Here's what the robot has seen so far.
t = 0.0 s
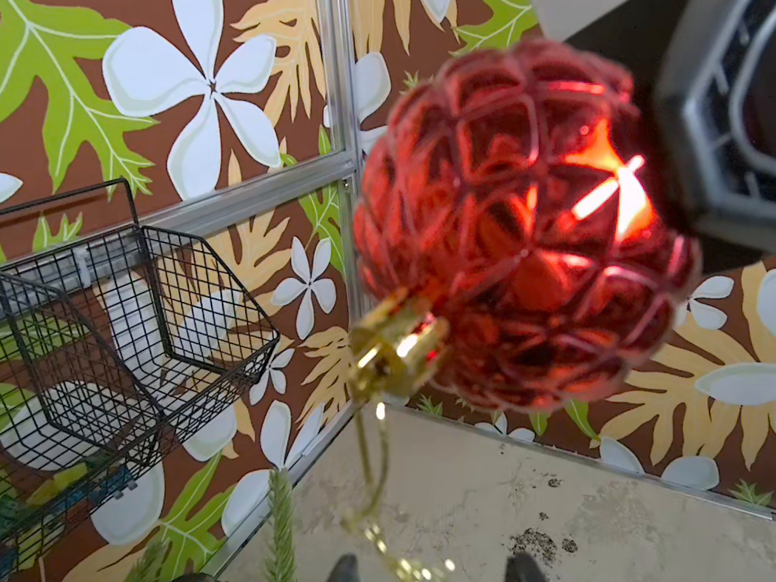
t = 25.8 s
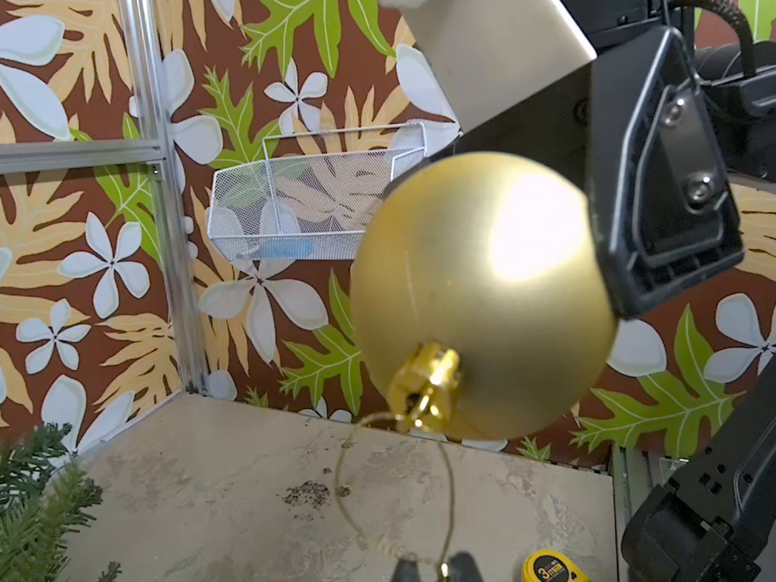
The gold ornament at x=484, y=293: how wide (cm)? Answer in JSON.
{"estimate_cm": 4.6}
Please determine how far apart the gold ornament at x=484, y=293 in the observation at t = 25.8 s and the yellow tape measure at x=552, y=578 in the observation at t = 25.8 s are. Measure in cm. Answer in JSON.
{"estimate_cm": 48.6}
